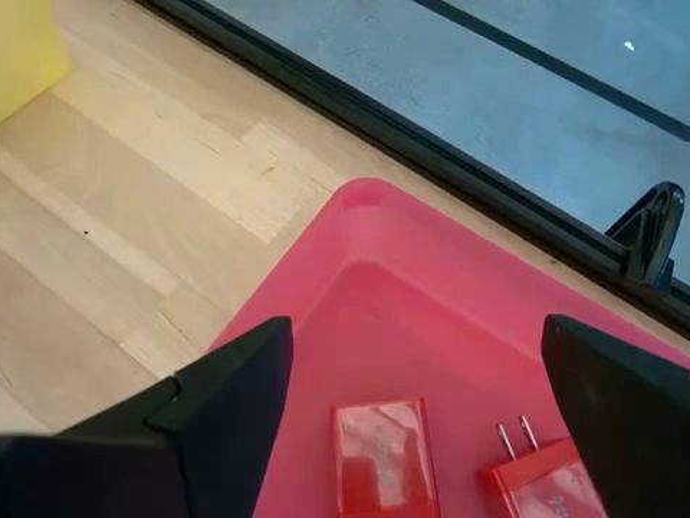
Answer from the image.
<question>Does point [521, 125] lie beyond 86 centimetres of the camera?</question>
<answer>yes</answer>
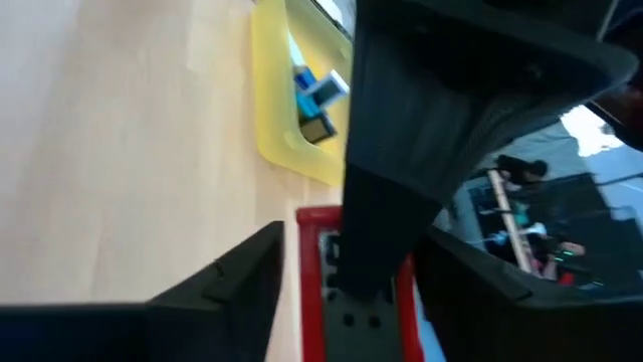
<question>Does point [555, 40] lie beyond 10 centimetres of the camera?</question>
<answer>no</answer>
